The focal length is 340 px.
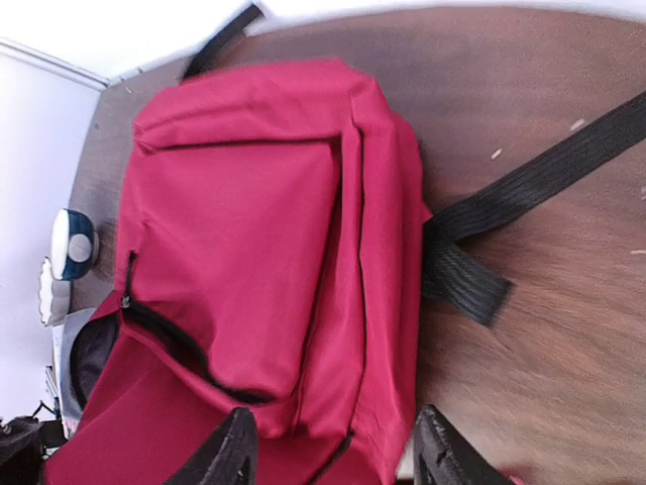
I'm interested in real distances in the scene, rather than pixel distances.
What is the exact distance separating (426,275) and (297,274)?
72 millimetres

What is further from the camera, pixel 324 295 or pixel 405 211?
pixel 324 295

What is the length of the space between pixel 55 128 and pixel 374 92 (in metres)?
0.79

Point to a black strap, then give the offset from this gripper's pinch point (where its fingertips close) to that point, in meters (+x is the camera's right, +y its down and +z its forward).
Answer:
(535, 182), offset (0.121, -0.089, 0.083)

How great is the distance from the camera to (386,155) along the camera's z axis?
16.0 centimetres

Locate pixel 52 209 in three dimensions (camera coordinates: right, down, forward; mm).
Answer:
(-641, -72, 618)

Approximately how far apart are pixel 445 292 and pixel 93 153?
2.219 ft

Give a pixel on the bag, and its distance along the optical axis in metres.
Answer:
[252, 232], 0.207 metres

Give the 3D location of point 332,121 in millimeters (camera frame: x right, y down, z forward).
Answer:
(2, -64, 179)

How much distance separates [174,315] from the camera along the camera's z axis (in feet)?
0.84

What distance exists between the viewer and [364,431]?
179mm

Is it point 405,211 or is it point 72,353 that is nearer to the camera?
point 405,211

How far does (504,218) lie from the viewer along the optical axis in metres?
0.18

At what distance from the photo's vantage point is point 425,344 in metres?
0.20

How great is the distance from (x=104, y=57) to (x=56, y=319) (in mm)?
519

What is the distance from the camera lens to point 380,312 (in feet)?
0.52

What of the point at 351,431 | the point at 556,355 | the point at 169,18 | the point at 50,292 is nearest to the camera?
the point at 556,355

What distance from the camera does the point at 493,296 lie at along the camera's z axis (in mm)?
150

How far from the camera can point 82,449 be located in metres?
0.18
